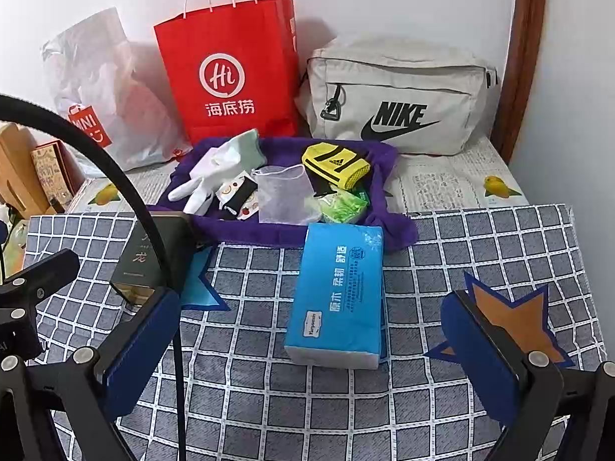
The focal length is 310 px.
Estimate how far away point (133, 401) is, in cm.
6.5
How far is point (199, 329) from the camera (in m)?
0.324
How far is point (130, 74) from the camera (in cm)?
46.4
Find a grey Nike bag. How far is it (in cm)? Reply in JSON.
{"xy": [397, 98], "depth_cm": 48.4}
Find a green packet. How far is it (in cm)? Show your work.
Pixel: (342, 208)
Edges: (319, 206), (366, 207)
Apparent span = √((366 − 319)² + (207 − 206)²) = 47 px
Real span ≈ 6.4 cm
Depth = focal length × real span ÷ apparent span = 310 × 6.4 ÷ 47 = 42.2 cm
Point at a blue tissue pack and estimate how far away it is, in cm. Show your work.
Pixel: (337, 293)
Edges: (294, 291), (384, 299)
Apparent span = √((384 − 294)² + (299 − 291)²) = 90 px
Real span ≈ 8.8 cm
Depth = focal length × real span ÷ apparent span = 310 × 8.8 ÷ 90 = 30.3 cm
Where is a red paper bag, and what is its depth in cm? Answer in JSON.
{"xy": [230, 73], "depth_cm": 47.9}
